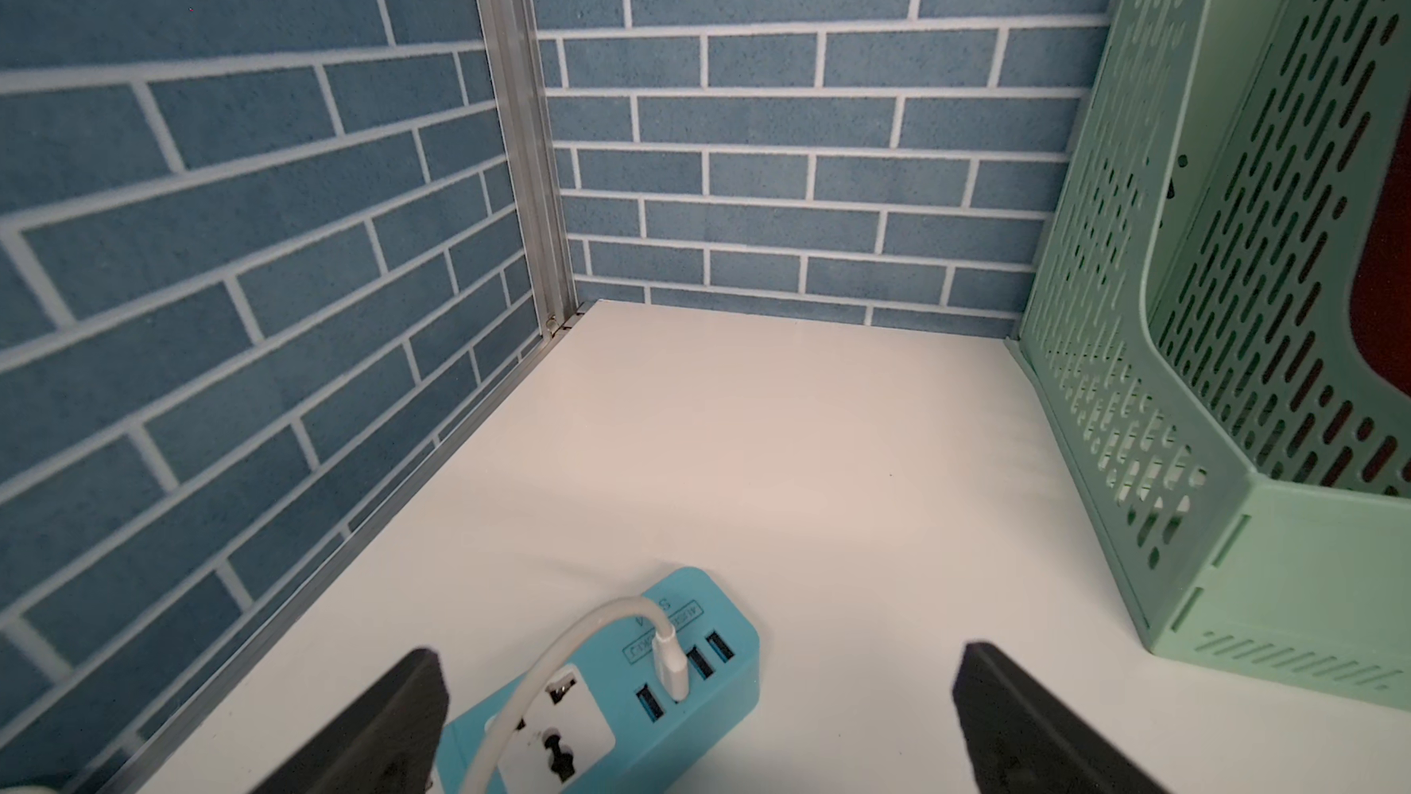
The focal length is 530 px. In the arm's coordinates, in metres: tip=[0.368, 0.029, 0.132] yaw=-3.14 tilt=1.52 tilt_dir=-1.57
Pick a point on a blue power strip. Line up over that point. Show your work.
Blue power strip: pixel (735, 690)
Going straight down, the gripper lands: below the picture
Offset right in the picture ≈ 0.012 m
Offset up in the picture ≈ 0.053 m
Picture right, in the arm's axes = (cos(yaw), sin(yaw)) = (cos(-3.14), sin(-3.14)) = (-1.000, -0.002)
Picture up, in the arm's axes = (-sin(yaw), cos(yaw)) = (0.002, -1.000)
Move = offset right * picture right + offset up * picture up = 0.012 * (-1.000, -0.002) + 0.053 * (0.002, -1.000) = (-0.012, -0.053) m
New position = tip + move = (0.368, 0.029) + (-0.012, -0.053) = (0.356, -0.024) m
Distance to move = sqrt((-0.012)^2 + (-0.053)^2) = 0.054 m
Lined up before the move (within 0.02 m)? 0.054 >= 0.02, so no
